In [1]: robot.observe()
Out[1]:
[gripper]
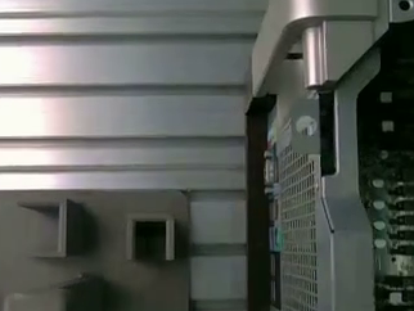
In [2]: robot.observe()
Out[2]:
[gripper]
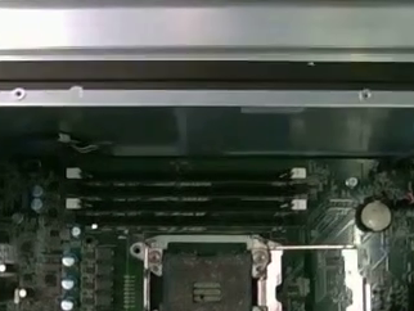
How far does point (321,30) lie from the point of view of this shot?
0.396 metres

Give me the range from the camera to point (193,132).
0.280 metres

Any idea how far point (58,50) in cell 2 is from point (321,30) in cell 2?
0.197 metres

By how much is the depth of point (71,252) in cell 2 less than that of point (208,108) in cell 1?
0.053 metres

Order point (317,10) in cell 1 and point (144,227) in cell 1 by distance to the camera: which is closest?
point (317,10) in cell 1

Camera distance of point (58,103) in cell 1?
0.383 metres

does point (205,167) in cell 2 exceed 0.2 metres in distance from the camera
yes

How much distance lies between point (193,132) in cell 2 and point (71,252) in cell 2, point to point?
0.126 metres

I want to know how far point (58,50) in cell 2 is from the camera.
0.385 metres

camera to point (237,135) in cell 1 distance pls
0.385 metres

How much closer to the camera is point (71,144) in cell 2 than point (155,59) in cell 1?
0.078 metres

